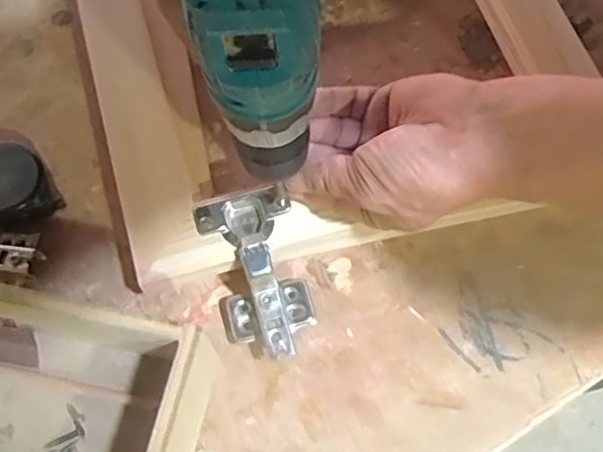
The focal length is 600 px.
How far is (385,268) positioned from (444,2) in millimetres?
252

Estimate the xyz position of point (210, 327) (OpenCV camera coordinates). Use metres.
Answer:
(-0.060, 0.068, 0.404)

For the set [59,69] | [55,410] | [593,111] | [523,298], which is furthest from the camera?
[59,69]

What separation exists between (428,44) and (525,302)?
22.8cm

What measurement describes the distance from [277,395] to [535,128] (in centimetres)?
22.7

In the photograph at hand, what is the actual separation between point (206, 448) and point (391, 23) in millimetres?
365

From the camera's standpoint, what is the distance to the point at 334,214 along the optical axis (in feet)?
1.280

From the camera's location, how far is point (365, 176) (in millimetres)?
325

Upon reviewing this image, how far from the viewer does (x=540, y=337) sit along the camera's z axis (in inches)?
15.93

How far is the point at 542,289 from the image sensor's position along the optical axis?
0.418m

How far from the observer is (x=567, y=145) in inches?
11.27

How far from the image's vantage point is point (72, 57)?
485 millimetres

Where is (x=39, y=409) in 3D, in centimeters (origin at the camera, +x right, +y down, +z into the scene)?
(-16.1, 11.3, 37.8)

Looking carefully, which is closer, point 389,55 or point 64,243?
point 64,243

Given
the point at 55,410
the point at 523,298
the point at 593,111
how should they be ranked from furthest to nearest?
the point at 523,298, the point at 55,410, the point at 593,111

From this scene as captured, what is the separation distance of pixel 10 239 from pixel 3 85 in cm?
13.1

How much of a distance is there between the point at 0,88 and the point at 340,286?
0.302 m

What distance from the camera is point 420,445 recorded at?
0.379 meters

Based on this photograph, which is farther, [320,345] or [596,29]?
[596,29]

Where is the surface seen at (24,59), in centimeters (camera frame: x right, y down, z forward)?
(-21.8, -13.1, 48.4)

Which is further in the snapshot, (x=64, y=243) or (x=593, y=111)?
(x=64, y=243)

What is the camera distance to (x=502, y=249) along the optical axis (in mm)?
430

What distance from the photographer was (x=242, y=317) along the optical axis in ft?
1.289
